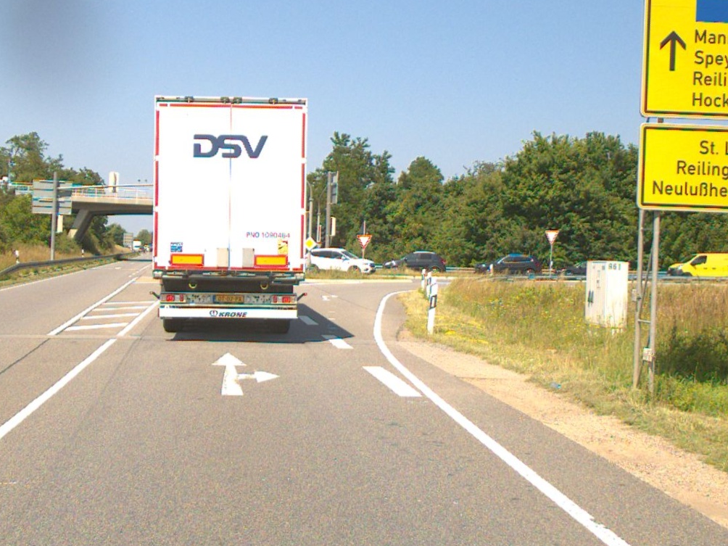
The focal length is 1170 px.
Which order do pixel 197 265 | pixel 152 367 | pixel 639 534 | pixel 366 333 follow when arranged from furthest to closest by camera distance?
pixel 366 333
pixel 197 265
pixel 152 367
pixel 639 534

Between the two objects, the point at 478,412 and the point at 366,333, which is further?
the point at 366,333

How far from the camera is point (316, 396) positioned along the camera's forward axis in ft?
41.1

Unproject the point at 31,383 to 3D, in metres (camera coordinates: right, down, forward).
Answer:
(-3.79, 1.20, 13.08)

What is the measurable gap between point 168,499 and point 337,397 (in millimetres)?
5237

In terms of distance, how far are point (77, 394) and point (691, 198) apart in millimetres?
6889

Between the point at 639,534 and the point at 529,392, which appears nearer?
the point at 639,534

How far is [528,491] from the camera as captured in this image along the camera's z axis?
25.2 feet

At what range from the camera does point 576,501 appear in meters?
7.51

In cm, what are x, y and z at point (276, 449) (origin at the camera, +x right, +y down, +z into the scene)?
(-68, 131, 906)

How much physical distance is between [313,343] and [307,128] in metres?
3.46

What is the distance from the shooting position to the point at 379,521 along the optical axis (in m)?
6.79

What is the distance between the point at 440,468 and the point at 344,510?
163cm

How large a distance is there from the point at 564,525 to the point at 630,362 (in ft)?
27.6

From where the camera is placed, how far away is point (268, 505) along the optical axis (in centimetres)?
713

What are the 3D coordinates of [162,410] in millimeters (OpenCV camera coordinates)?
(-1924, 1258, 11106)

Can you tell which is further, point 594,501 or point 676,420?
point 676,420

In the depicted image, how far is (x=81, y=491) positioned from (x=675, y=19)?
28.7 ft

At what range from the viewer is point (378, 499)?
737 centimetres

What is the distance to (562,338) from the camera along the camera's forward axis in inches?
801

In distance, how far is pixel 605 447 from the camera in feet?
34.1

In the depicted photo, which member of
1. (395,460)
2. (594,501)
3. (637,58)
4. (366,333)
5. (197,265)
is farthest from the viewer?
(366,333)

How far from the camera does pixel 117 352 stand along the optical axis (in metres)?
17.1
